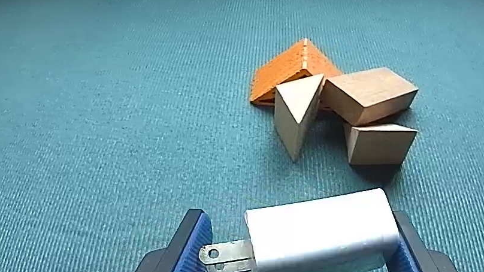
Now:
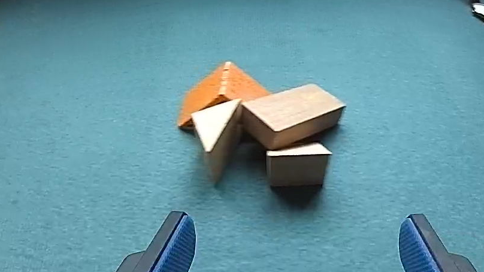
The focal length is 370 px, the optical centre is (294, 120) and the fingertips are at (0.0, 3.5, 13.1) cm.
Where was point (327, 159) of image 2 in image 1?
[413, 137]
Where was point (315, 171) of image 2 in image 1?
[400, 149]
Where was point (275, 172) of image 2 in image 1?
[360, 148]
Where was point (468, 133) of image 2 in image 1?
out of view
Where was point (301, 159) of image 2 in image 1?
[390, 135]
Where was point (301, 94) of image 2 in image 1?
[378, 75]
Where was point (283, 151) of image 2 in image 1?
[371, 127]
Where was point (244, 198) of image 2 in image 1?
[324, 175]
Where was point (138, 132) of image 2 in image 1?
[206, 106]
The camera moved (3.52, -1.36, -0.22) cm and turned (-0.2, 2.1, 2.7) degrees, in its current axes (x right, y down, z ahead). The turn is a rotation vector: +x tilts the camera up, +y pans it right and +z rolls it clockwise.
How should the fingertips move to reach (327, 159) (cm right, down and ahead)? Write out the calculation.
In image 1: (413, 137)
Lens distortion: small
With the camera's turn undone = (413, 137) rotated by (0.2, -2.1, -2.7) degrees = (399, 130)
Shift in x = 399 - 327 = 72 px
Pixels from centre = 399 - 294 = 105 px
Depth = (focal length × move right - pixels from centre × move ahead) / shift = (370 × 3.52 - 105 × (-0.22)) / 72 = (1302.4 - (-23.1)) / 72 = 1325.5 / 72 = 18.4 cm
Right of the camera = (x - centre x) × depth / focal length = (327 - 294) × 18.4 / 370 = 1.6 cm
Down from the camera = (y - centre y) × depth / focal length = (159 - 120) × 18.4 / 370 = 1.9 cm
From the fingertips = (right, down, depth) - fingertips = (1.6, 1.9, 18.4) - (0.0, 3.5, 13.1) = (1.6, -1.6, 5.3) cm
Is that point where the fingertips would close? no
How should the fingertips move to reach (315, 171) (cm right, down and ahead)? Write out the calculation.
In image 1: (400, 149)
Lens distortion: small
With the camera's turn undone = (400, 149) rotated by (0.2, -2.1, -2.7) degrees = (387, 143)
Shift in x = 387 - 315 = 72 px
Pixels from centre = 387 - 294 = 93 px
Depth = (focal length × move right - pixels from centre × move ahead) / shift = (370 × 3.52 - 93 × (-0.22)) / 72 = (1302.4 - (-20.46)) / 72 = 1322.86 / 72 = 18.4 cm
Right of the camera = (x - centre x) × depth / focal length = (315 - 294) × 18.4 / 370 = 1.0 cm
Down from the camera = (y - centre y) × depth / focal length = (171 - 120) × 18.4 / 370 = 2.5 cm
From the fingertips = (right, down, depth) - fingertips = (1.0, 2.5, 18.4) - (0.0, 3.5, 13.1) = (1.0, -1.0, 5.3) cm
Is that point where the fingertips would close? no
